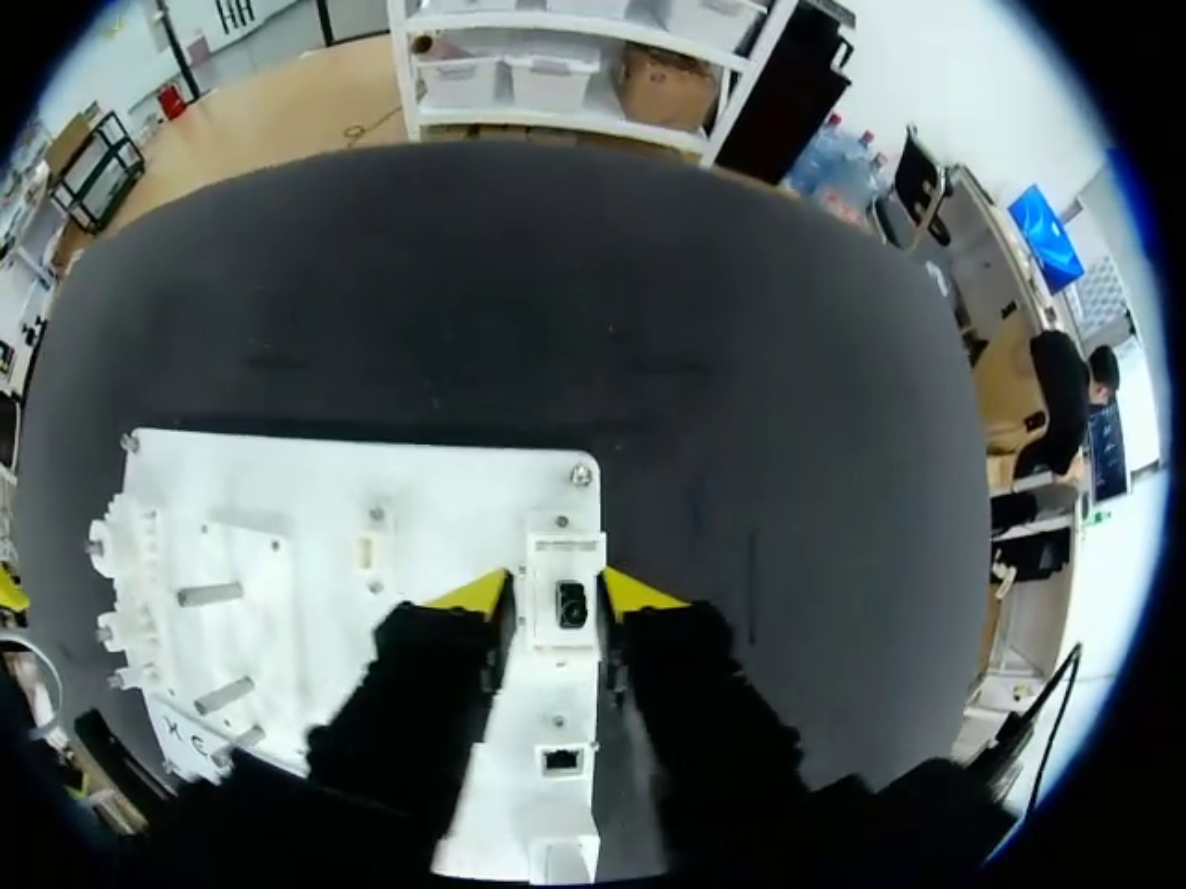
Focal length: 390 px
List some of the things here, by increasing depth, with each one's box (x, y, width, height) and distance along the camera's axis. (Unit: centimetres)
- white shelf: [419, 74, 289, 82]; 101.4 cm
- clear plastic water bottle: [784, 113, 57, 83]; 102.7 cm
- clear plastic water bottle: [815, 152, 71, 70]; 105.8 cm

